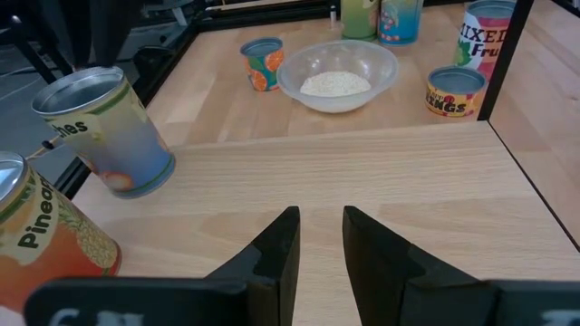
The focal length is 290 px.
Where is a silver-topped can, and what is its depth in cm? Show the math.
Position in the image: (110, 131)
Endpoints: (79, 157), (140, 101)
Apparent span = √((140 − 79)² + (157 − 101)²) = 83 px
Physical span ≈ 6.2 cm
Depth = focal length × physical span / apparent span = 290 × 6.2 / 83 = 21.7 cm
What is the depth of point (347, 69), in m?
0.434
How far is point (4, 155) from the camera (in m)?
0.175
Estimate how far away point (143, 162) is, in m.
0.246
